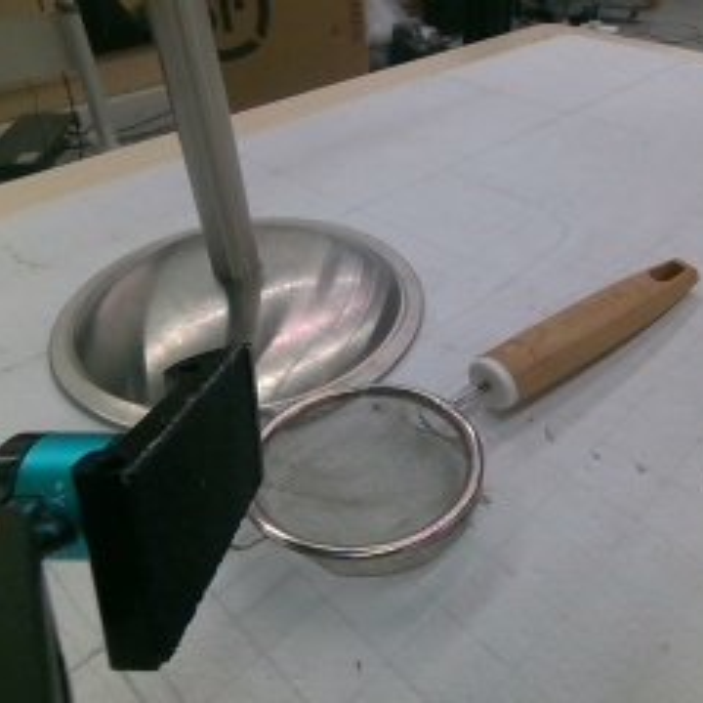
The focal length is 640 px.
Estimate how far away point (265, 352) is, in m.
0.238
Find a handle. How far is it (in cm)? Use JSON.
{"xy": [555, 347], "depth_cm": 22.3}
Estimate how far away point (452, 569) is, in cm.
17.6
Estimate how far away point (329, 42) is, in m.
1.838
